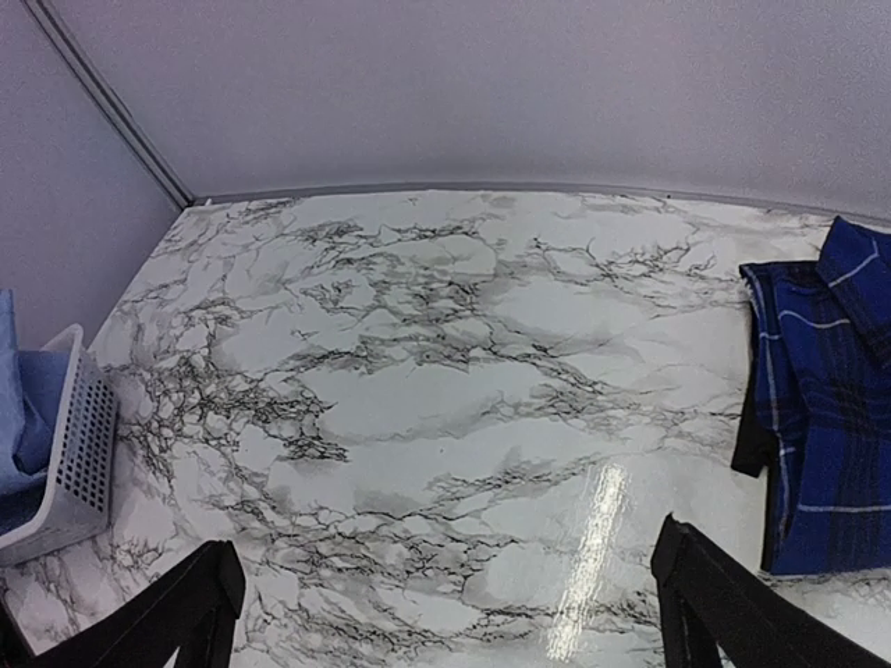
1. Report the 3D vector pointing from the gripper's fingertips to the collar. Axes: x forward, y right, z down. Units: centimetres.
(15.3, 28.3, -9.7)
